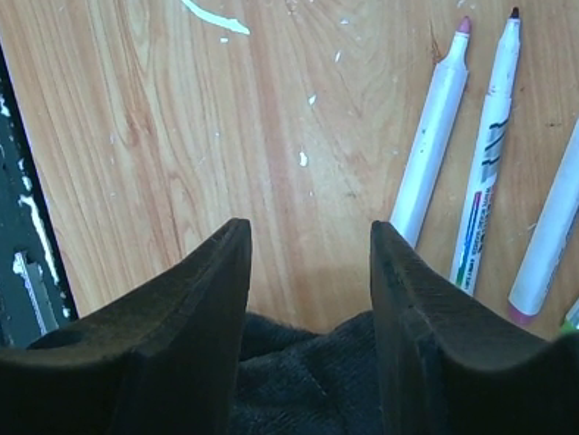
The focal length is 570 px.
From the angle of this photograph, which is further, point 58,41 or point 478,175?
point 58,41

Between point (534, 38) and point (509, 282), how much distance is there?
0.331ft

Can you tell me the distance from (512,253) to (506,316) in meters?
0.029

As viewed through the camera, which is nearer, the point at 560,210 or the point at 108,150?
the point at 560,210

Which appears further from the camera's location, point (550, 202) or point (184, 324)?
point (550, 202)

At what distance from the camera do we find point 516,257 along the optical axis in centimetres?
23.4

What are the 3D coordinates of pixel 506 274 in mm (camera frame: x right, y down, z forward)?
(91, 24, 237)

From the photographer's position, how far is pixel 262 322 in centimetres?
27.4

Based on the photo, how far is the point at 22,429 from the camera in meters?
0.050

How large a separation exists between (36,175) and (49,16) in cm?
7.9

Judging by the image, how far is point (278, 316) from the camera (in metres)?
0.276

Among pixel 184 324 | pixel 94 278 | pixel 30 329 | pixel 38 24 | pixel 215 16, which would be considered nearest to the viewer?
pixel 184 324

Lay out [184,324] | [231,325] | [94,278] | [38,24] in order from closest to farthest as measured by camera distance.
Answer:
[184,324] < [231,325] < [38,24] < [94,278]

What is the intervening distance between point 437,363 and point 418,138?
0.560ft

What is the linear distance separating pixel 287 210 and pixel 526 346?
0.190 m

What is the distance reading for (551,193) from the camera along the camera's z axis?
0.217m

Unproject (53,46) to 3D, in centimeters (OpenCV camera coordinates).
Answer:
(-10.9, -7.9, 26.6)

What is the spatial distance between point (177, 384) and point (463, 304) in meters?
0.044

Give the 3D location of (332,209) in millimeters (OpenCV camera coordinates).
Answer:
(19, -4, 251)

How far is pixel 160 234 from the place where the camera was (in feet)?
0.922

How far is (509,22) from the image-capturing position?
0.655 ft

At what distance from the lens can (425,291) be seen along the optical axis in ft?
0.314

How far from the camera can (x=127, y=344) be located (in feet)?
0.250
